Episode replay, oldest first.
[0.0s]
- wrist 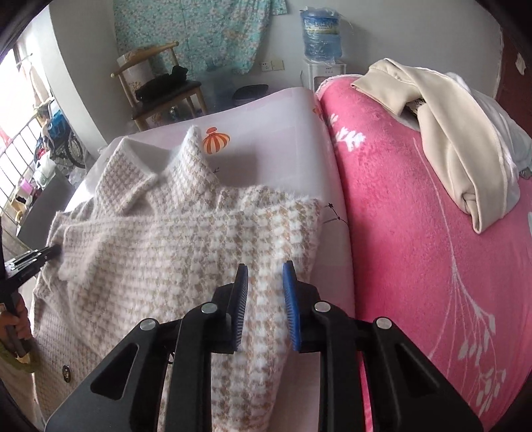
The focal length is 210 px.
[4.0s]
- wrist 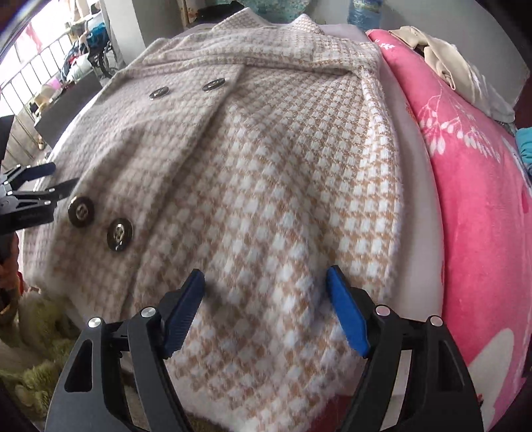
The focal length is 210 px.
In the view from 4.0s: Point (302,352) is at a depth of 9.0 cm.
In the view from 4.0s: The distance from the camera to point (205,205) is 13.2 cm.
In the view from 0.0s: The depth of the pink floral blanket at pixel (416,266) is 11.7 cm.
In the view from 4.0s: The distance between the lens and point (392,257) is 10.3 cm.
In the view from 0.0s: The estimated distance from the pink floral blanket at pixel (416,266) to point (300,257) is 9.0 cm.
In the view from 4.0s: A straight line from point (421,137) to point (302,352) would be 22.6 cm long.
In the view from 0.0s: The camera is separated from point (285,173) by 21.0 cm.
